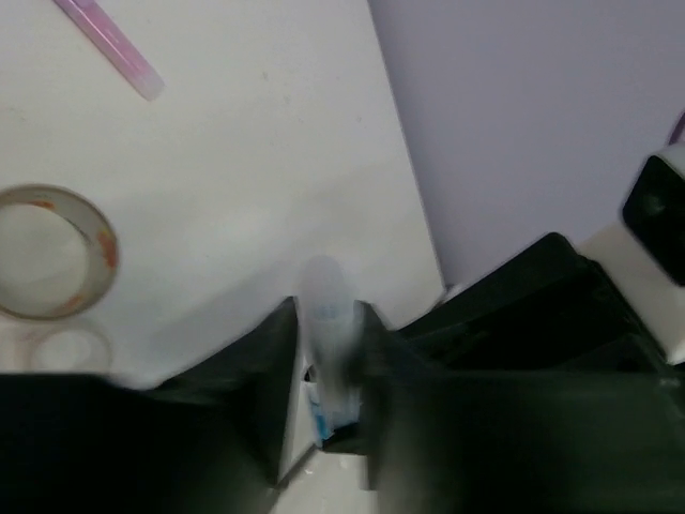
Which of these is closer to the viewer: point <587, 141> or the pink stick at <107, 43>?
The pink stick at <107, 43>

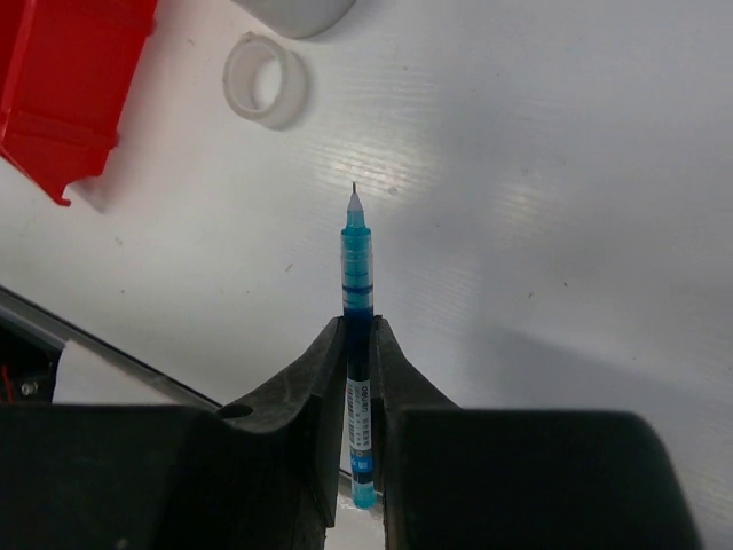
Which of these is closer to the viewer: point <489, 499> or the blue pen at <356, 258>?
Point <489, 499>

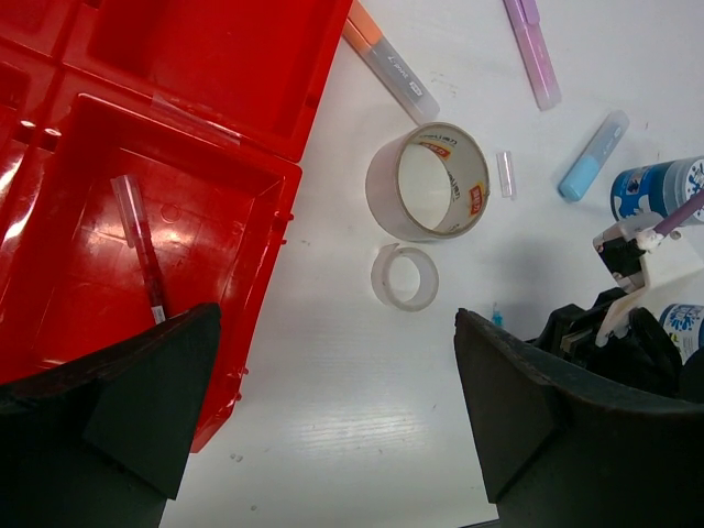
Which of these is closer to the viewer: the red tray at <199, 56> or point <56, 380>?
Point <56, 380>

